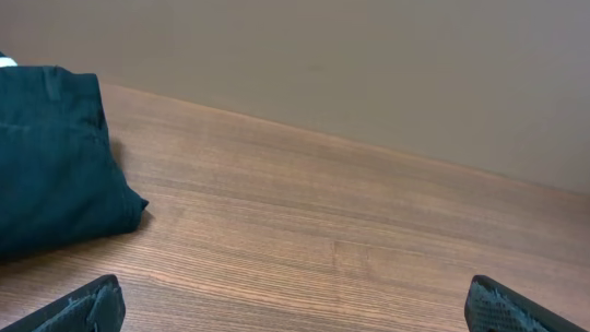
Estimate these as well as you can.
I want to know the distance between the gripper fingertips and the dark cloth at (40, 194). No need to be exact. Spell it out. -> Two hundred fifty-two millimetres.
